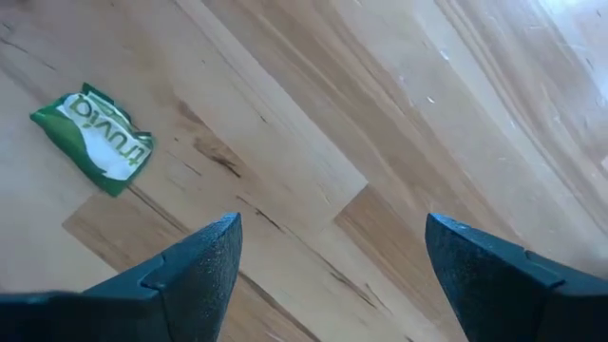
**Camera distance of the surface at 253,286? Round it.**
around 0.18 meters

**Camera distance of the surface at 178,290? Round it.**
around 0.06 meters

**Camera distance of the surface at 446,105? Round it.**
around 0.19 meters

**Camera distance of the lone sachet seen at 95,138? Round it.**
around 0.15 meters

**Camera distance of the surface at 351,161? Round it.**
around 0.18 meters

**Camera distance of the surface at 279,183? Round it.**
around 0.18 meters

